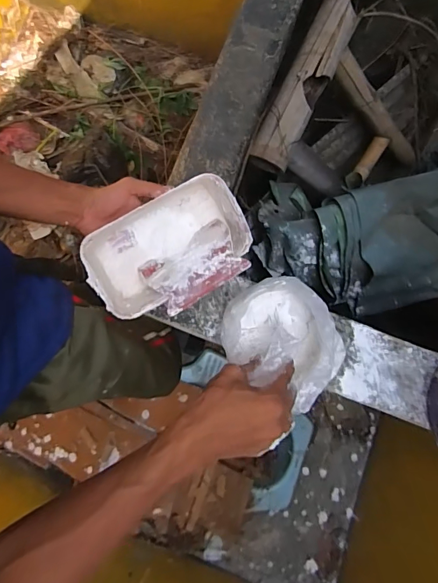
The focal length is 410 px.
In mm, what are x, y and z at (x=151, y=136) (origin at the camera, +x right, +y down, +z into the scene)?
(-239, -553, 1324)

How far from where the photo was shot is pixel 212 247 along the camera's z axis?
19.77 inches

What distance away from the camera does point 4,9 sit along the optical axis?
3.998ft

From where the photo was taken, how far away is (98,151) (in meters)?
1.220

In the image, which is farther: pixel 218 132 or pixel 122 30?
pixel 122 30

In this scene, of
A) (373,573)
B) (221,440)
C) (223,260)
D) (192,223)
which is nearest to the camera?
(221,440)

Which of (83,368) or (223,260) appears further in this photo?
(83,368)

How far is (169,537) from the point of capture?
130.5 centimetres

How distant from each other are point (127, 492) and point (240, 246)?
274mm

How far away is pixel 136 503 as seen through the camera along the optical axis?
393mm

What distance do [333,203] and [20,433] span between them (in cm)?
116.2

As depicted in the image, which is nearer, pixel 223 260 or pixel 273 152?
pixel 223 260

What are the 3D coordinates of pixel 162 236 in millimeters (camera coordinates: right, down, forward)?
(-76, -79, 528)

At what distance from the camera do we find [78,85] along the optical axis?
126.0cm

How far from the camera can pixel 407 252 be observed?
0.836 meters

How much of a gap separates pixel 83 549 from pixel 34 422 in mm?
1067

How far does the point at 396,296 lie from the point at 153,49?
114.2 centimetres

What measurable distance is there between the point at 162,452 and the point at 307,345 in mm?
245

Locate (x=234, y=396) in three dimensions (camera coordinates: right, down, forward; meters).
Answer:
(0.012, 0.093, 0.428)

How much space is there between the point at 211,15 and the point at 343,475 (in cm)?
141.7

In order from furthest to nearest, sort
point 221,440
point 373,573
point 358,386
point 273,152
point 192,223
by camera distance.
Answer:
point 373,573 > point 273,152 > point 358,386 > point 192,223 > point 221,440

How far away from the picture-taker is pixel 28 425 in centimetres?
132.5

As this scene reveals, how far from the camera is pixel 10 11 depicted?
1.255 metres
